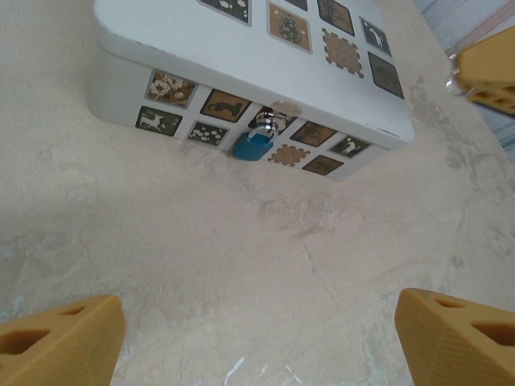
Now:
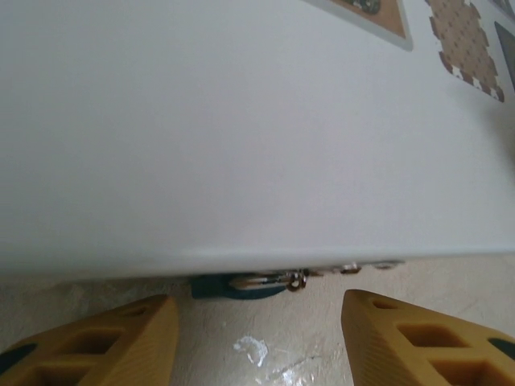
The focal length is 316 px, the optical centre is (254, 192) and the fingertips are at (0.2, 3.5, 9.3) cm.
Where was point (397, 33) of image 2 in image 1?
[306, 49]
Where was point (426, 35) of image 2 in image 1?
[321, 51]
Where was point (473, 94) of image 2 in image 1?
[342, 73]
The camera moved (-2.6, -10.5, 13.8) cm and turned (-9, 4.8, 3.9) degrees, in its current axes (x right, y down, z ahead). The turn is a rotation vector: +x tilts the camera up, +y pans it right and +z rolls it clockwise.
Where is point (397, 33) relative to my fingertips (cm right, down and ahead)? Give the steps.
In image 1: (306, 49)
Lens distortion: small
With the camera's turn undone = (306, 49) rotated by (9, -4.8, -3.9) degrees = (270, -17)
Shift in x = 270 - 397 = -127 px
Pixels from centre = 270 - 254 = 16 px
Depth = (focal length * move right - pixels from centre * move ahead) / shift = (316 * (-2.6) - 16 * 13.8) / (-127) = (-821.6 - 220.8) / (-127) = -1042.4 / (-127) = 8.2 cm
Right of the camera = (x - centre x) * depth / focal length = (397 - 254) * 8.2 / 316 = 3.7 cm
Down from the camera = (y - centre y) * depth / focal length = (33 - 192) * 8.2 / 316 = -4.1 cm
From the fingertips = (right, down, depth) - fingertips = (3.7, -4.1, 8.2) - (0.2, 3.5, 9.3) = (3.5, -7.6, -1.1) cm
If I closed now, would that point be between the fingertips? no
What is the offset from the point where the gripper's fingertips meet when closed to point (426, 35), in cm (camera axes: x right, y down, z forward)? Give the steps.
In image 1: (321, 51)
Lens distortion: small
With the camera's turn undone = (321, 51) rotated by (9, -4.8, -3.9) degrees = (286, -15)
Shift in x = 286 - 426 = -140 px
Pixels from centre = 286 - 254 = 32 px
Depth = (focal length * move right - pixels from centre * move ahead) / shift = (316 * (-2.6) - 32 * 13.8) / (-140) = (-821.6 - 441.6) / (-140) = -1263.2 / (-140) = 9.0 cm
Right of the camera = (x - centre x) * depth / focal length = (426 - 254) * 9.0 / 316 = 4.9 cm
Down from the camera = (y - centre y) * depth / focal length = (35 - 192) * 9.0 / 316 = -4.5 cm
From the fingertips = (right, down, depth) - fingertips = (4.9, -4.5, 9.0) - (0.2, 3.5, 9.3) = (4.7, -8.0, -0.3) cm
If I closed now, would that point be between the fingertips? no
